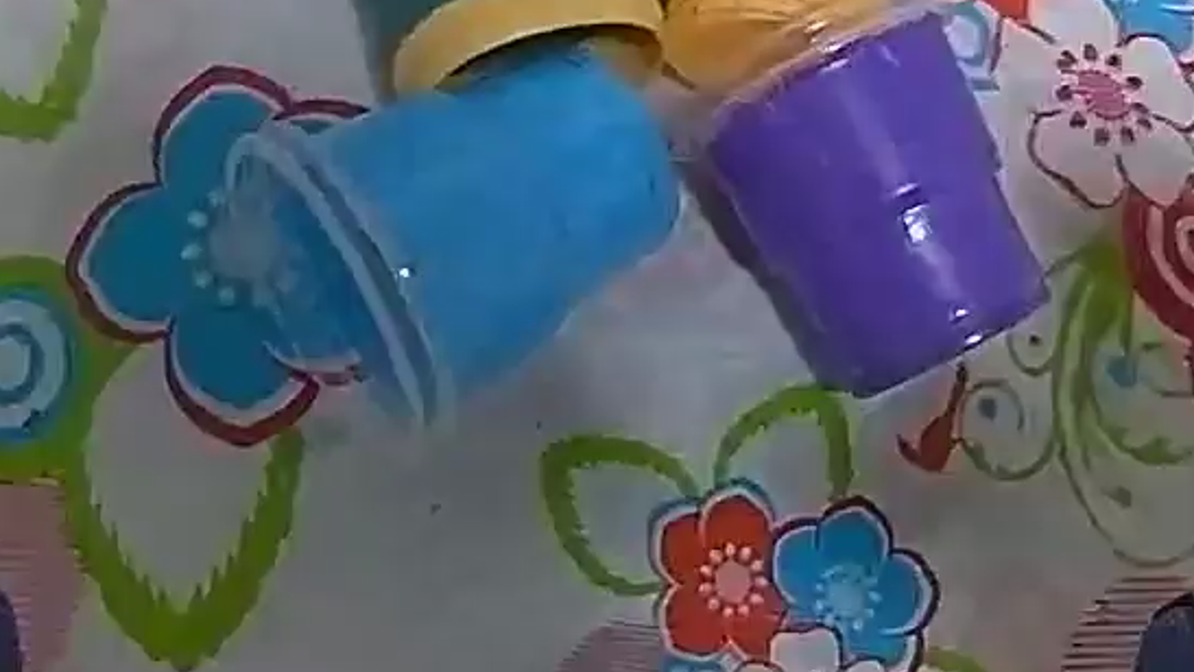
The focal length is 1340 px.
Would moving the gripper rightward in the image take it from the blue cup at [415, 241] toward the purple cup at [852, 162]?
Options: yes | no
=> yes
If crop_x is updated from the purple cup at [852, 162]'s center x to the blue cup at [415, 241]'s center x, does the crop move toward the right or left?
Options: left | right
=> left
